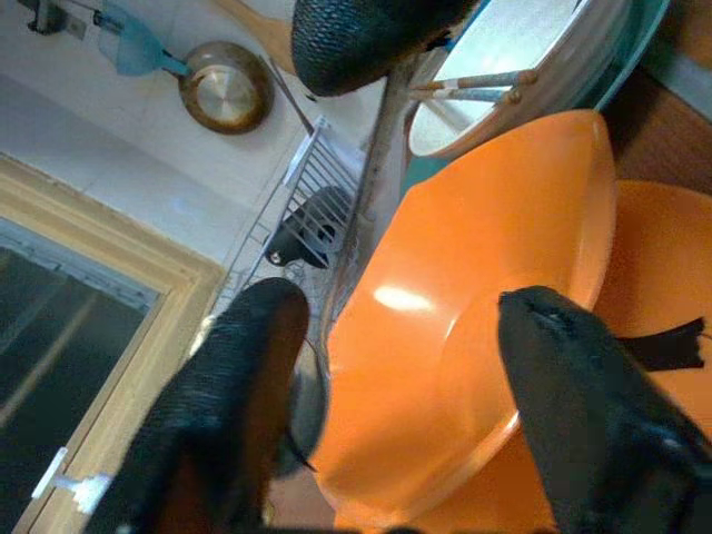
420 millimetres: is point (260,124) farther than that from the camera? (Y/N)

Y

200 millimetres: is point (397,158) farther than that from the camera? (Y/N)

Y

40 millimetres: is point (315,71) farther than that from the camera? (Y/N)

Y

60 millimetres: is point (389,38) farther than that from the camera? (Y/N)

Y

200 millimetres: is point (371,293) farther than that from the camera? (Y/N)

Y

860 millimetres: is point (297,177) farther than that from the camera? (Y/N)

N

